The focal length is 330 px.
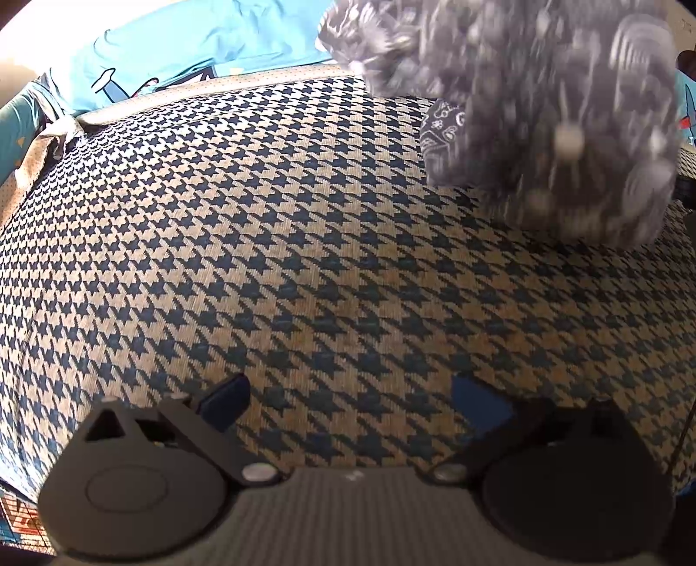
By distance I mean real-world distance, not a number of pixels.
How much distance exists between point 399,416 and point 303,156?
0.18 m

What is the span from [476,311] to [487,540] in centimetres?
12.6

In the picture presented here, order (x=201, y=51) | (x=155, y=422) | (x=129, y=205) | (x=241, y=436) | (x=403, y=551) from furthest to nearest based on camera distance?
(x=201, y=51)
(x=129, y=205)
(x=241, y=436)
(x=155, y=422)
(x=403, y=551)

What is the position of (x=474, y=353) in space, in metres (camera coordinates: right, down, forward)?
(0.056, 0.025, 0.143)

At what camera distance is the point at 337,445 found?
0.12m

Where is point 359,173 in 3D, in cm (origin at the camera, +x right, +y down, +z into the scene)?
(0.3, -8.5, 20.7)

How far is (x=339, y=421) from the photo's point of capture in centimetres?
12.9

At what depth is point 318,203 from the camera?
0.634ft

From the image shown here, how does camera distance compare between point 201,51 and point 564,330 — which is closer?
point 564,330

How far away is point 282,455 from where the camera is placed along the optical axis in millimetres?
121

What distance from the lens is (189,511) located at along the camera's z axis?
4.4 cm

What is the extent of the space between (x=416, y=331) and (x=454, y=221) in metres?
0.08

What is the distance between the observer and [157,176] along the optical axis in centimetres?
21.8

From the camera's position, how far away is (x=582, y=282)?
0.531 ft

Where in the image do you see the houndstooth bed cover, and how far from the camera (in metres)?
(260, 243), 0.179 metres

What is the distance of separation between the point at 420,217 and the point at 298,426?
0.439 ft

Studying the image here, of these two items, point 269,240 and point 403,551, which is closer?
point 403,551

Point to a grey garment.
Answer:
(543, 117)

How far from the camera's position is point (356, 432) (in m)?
0.13
